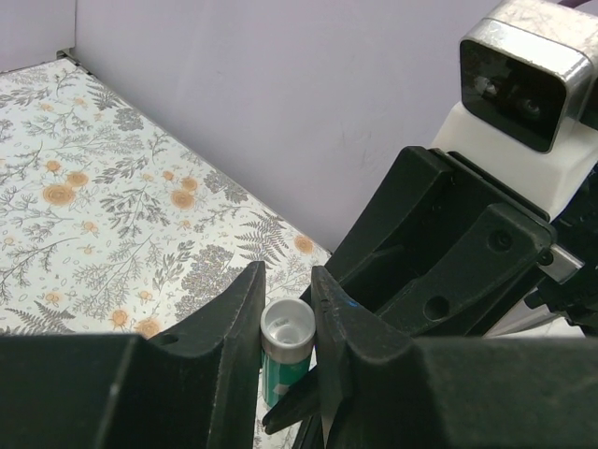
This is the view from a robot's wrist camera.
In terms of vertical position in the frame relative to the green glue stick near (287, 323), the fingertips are further up.
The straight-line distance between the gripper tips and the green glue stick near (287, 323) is 29 mm.
